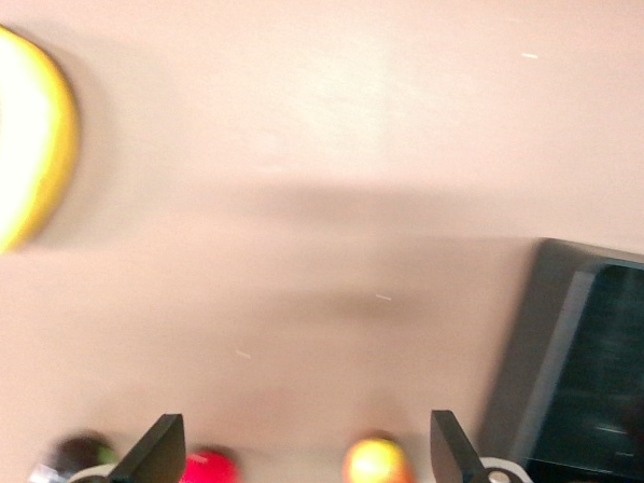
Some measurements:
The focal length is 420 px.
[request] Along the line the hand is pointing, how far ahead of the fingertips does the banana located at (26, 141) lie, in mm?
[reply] 191 mm
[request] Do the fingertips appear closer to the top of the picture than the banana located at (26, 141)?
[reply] No
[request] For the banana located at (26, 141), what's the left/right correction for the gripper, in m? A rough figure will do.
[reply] Left: 0.25 m
